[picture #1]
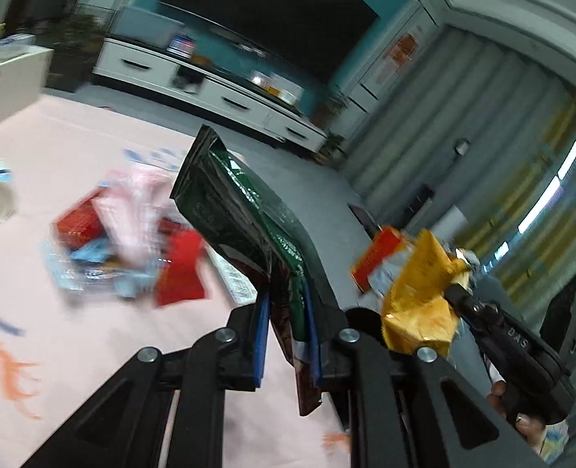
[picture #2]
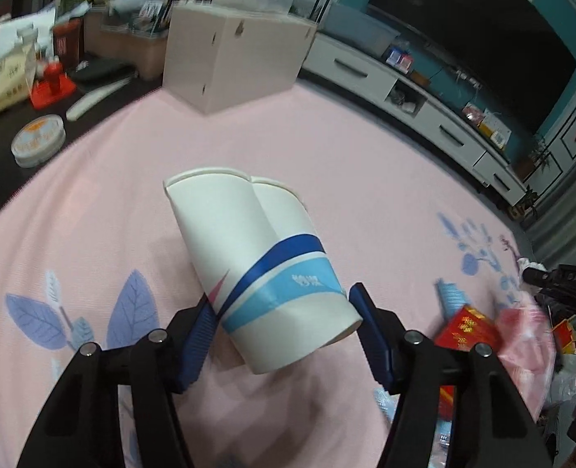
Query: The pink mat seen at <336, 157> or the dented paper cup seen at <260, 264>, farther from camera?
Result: the pink mat
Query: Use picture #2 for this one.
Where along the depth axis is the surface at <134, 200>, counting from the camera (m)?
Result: 0.16 meters
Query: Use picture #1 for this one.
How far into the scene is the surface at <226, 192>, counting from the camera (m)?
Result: 0.10 meters
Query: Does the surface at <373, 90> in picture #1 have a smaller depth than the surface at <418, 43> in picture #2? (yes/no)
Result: no
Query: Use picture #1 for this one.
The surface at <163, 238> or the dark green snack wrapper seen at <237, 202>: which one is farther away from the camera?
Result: the surface at <163, 238>
